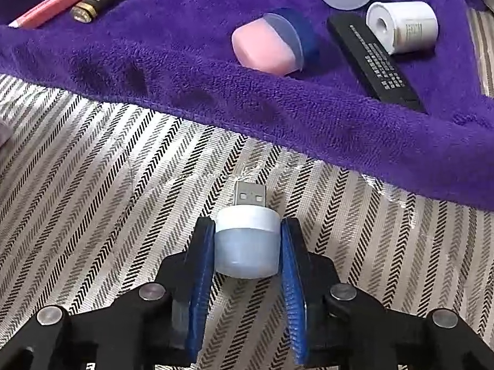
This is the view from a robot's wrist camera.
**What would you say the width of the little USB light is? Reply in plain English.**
Maybe 2.1 centimetres.

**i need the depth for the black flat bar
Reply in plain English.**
Approximately 15.3 centimetres.

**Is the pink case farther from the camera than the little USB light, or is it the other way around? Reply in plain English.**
It would be the pink case.

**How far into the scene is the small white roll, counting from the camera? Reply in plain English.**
I'd say 15.1 centimetres.

